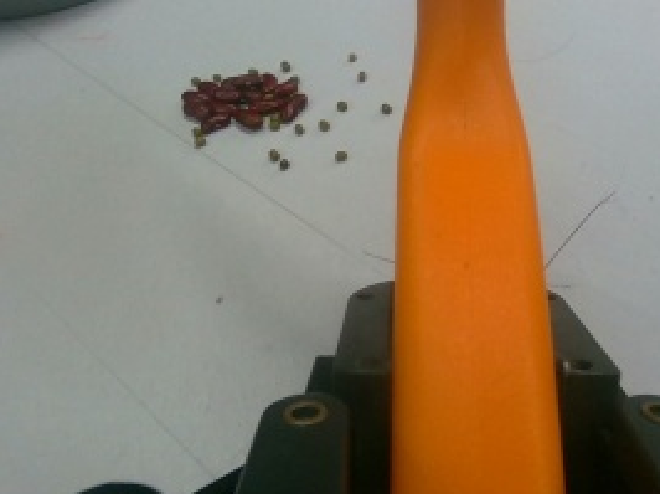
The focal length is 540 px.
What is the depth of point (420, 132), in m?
0.094
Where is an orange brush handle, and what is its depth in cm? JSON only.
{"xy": [480, 485], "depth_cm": 6.9}
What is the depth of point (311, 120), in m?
0.256
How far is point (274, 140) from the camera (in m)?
0.251
